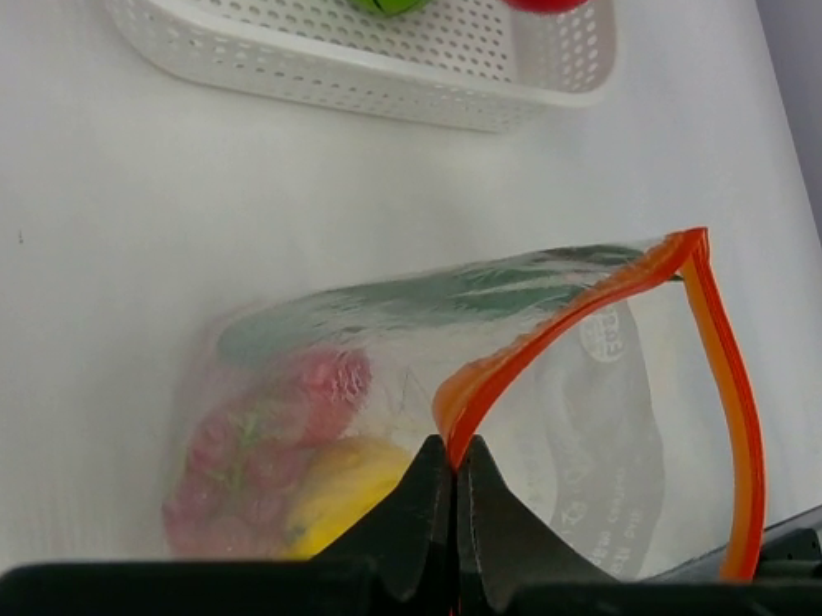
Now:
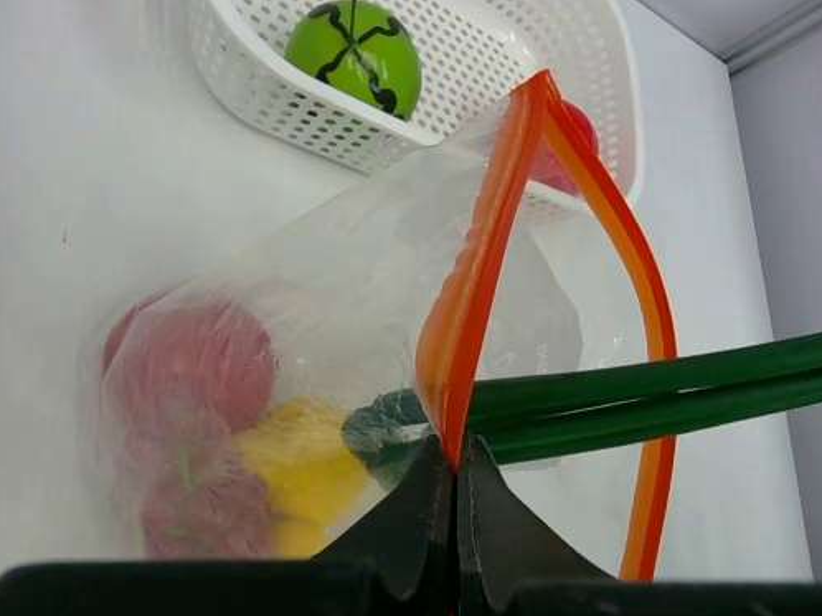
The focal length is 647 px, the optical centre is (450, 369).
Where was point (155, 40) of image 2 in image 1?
[71, 9]
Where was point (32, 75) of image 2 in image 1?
out of view
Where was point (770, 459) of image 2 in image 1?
[816, 329]
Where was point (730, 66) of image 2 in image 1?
out of view
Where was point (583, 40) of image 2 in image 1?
out of view
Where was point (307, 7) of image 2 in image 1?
out of view
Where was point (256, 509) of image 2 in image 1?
[258, 476]
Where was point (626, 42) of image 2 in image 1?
out of view
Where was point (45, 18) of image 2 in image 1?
out of view
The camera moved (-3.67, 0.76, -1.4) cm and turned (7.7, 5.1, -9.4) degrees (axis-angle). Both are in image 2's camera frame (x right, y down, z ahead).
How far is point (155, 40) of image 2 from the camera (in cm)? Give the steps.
Same point in image 1: (71, 9)
Lens distortion: small
With the camera's turn undone = (71, 9) rotated by (-7.7, -5.1, 9.4) degrees = (77, 41)
Parallax in x = 77 - 155 = -78 px
Pixels from centre = 77 - 450 = -373 px
Depth = (focal length * move right - pixels from centre * move ahead) / parallax = (647 * (-3.67) - (-373) * (-1.4)) / (-78) = (-2374.49 - 522.2) / (-78) = -2896.69 / (-78) = 37.1 cm
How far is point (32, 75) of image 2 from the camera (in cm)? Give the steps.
Same point in image 1: out of view, so can't triangulate
Depth: about 32.7 cm
